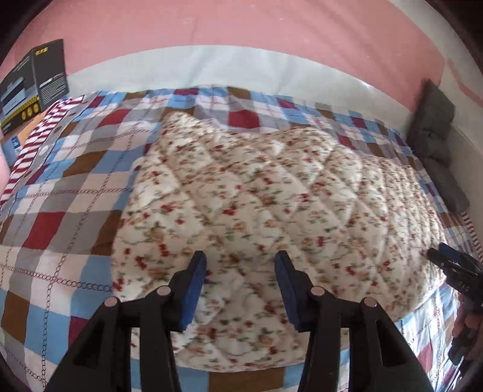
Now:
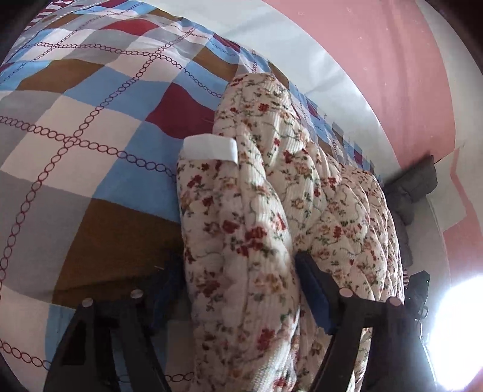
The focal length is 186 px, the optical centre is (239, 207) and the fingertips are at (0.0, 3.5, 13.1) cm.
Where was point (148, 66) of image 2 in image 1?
[131, 140]
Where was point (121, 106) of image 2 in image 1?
[121, 168]
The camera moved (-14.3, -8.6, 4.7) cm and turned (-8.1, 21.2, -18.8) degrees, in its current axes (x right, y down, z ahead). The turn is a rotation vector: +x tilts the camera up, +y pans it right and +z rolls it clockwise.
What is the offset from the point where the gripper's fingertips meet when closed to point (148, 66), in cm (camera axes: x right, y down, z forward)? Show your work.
Match in image 1: (131, 140)
Lens distortion: too large to triangulate
Depth by eye ≈ 14.6 cm
Right of the camera ≈ -10.3 cm
Down from the camera ≈ -15.9 cm
From the fingertips = (right, down, depth) − fingertips = (-10.3, -15.9, 14.6) − (0.0, 3.5, 13.1) = (-10.3, -19.4, 1.5) cm
If I closed now, would that point be between the fingertips? no
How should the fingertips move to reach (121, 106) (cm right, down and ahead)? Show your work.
Match in image 1: (121, 168)
Lens distortion: too large to triangulate
Depth by eye ≈ 12.0 cm
Right of the camera ≈ -10.2 cm
Down from the camera ≈ -8.8 cm
From the fingertips = (right, down, depth) − fingertips = (-10.2, -8.8, 12.0) − (0.0, 3.5, 13.1) = (-10.2, -12.3, -1.1) cm
If I closed now, would that point be between the fingertips? no
